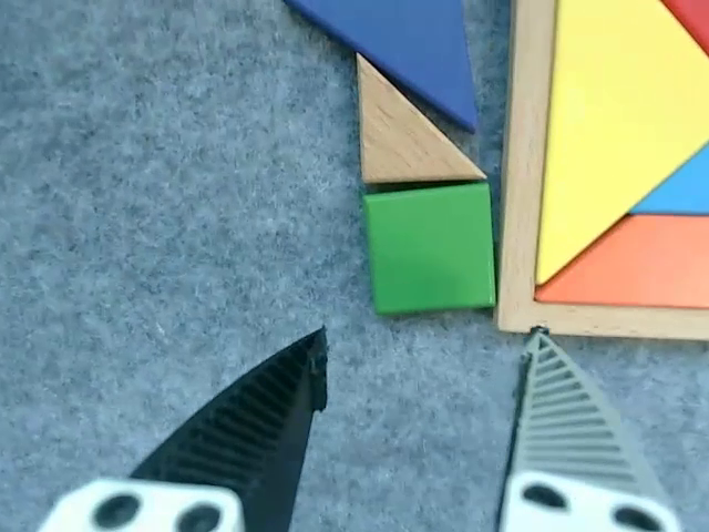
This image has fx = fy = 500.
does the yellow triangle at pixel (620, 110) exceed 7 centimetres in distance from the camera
Yes
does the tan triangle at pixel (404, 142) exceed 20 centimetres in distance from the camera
No
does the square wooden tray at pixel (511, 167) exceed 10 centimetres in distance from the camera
Yes
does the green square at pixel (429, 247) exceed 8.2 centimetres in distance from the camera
Yes
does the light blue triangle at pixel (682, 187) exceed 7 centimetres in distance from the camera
Yes
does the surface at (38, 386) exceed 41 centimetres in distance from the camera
No
